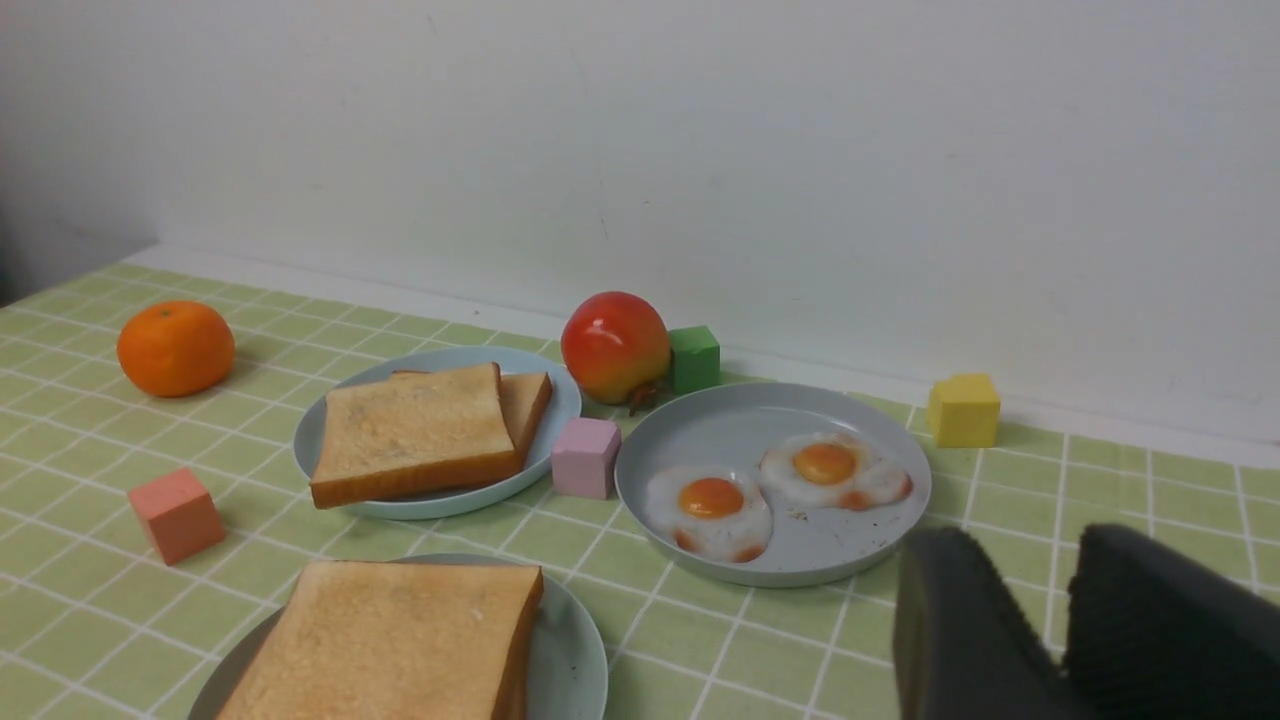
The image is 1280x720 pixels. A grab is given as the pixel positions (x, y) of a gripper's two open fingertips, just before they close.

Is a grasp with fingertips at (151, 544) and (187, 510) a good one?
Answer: No

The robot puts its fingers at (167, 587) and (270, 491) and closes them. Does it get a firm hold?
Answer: No

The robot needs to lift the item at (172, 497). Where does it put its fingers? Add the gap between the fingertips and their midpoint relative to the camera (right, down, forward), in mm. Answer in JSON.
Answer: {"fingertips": [[128, 552], [229, 505]], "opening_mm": 57, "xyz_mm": [-280, 89, 533]}

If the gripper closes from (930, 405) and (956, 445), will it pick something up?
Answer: Yes

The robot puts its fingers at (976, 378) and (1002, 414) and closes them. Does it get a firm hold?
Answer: No

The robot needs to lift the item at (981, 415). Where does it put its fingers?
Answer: [[914, 424], [1006, 423]]

